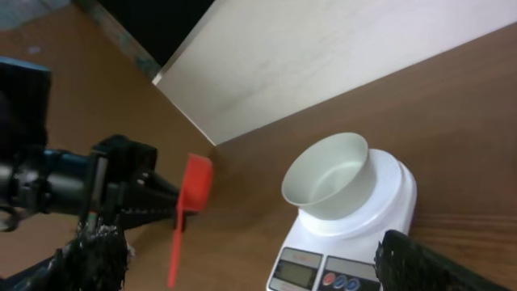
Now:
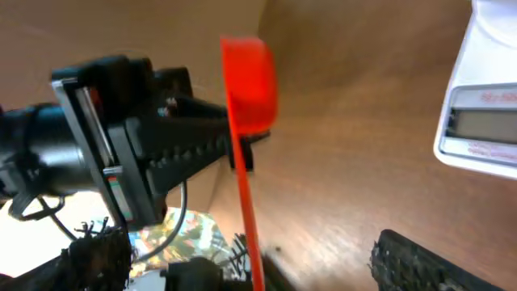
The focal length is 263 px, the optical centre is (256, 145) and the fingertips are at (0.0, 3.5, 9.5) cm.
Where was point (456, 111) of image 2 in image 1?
[281, 261]
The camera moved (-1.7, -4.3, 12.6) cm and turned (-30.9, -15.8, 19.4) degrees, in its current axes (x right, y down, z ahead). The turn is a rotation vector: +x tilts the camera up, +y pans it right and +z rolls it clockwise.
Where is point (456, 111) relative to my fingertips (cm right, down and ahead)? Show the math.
Same point in image 1: (281, 261)
Lens distortion: small
Without the rotation = (281, 261) rotated by (30.9, 15.8, -19.4) degrees = (368, 89)
Parallax in x = 368 - 456 = -88 px
Pixels from centre = 368 - 256 = 112 px
Depth = (focal length * move right - pixels from centre * move ahead) / parallax = (263 * (-1.7) - 112 * 12.6) / (-88) = (-447.1 - 1411.2) / (-88) = -1858.3 / (-88) = 21.1 cm
Right of the camera ≈ 16.3 cm
Down from the camera ≈ -2.8 cm
Offset = (right, down, depth) - fingertips = (16.3, -2.8, 21.1) - (0.0, 3.5, 9.5) = (16.3, -6.3, 11.6) cm
Between the fingers? no
